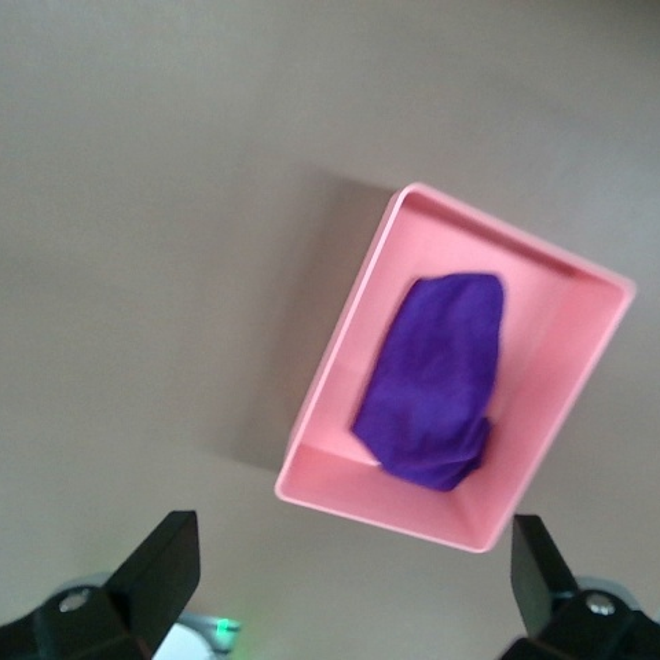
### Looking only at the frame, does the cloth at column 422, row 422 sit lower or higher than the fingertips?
higher

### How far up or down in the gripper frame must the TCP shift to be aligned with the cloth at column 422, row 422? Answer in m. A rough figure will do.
0.09 m down

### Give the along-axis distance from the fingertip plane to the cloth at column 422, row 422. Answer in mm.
426 mm

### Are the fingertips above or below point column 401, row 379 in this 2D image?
below

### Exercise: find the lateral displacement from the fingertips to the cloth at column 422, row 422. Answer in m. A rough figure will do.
0.04 m right

